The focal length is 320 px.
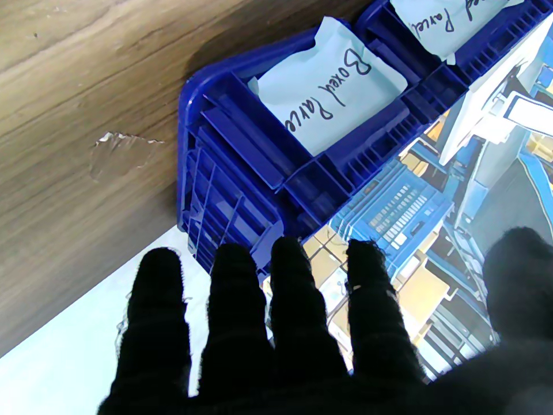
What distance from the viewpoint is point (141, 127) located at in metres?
0.242

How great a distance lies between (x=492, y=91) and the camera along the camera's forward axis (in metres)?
0.663

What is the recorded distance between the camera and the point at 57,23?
141 millimetres

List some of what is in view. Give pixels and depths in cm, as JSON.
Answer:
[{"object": "scuff", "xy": [120, 153], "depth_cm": 24.7}]

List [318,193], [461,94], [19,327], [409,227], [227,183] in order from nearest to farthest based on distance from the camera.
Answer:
1. [318,193]
2. [227,183]
3. [461,94]
4. [19,327]
5. [409,227]

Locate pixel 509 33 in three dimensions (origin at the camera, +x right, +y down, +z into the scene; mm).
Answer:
(247, -184, 316)

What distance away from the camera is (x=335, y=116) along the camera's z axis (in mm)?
261

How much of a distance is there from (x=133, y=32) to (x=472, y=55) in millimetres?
320

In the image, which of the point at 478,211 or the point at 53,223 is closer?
the point at 53,223

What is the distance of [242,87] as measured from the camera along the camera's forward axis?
0.736 ft

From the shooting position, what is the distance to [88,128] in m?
0.204

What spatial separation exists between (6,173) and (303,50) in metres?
0.231

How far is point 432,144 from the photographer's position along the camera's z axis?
61.2cm

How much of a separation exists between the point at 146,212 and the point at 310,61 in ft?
0.811

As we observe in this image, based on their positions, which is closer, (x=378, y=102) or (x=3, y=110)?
(x=3, y=110)

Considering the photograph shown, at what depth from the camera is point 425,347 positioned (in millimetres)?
479

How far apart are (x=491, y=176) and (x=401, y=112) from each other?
1.464 feet

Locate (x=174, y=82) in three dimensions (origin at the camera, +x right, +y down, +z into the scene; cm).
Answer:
(-7.3, -8.9, 22.7)
